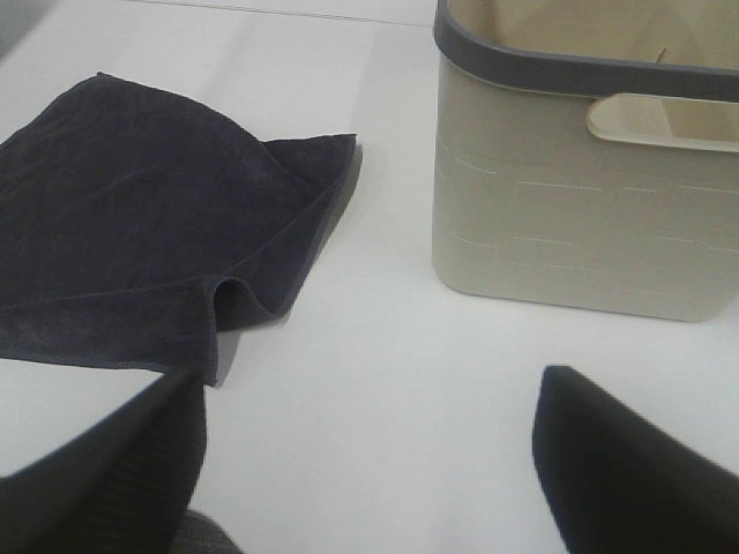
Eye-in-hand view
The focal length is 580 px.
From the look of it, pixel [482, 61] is 274 millimeters from the camera.
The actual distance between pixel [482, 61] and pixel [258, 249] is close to 231 millimeters.
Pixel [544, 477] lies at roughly 116 millimeters from the camera.
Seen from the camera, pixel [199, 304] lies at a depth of 394 millimeters.
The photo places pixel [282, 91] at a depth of 565 millimeters.
